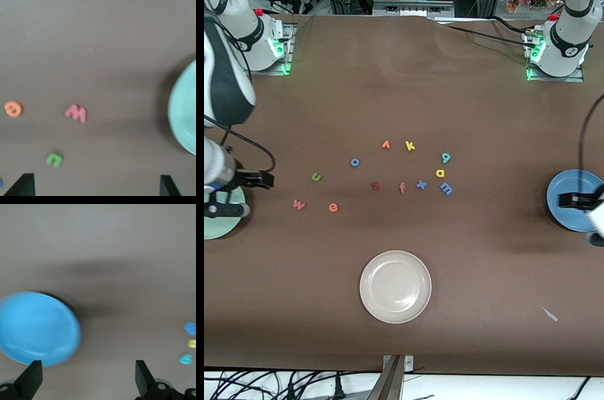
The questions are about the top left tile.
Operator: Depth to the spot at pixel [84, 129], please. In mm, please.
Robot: 382 mm
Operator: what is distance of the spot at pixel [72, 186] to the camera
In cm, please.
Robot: 41.5 cm
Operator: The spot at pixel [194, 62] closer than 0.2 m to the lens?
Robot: no
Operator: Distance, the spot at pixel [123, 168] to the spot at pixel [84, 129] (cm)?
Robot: 10.8 cm
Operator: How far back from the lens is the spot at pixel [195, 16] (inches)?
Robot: 12.8 in
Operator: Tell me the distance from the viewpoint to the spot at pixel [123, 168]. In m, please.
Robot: 0.402 m
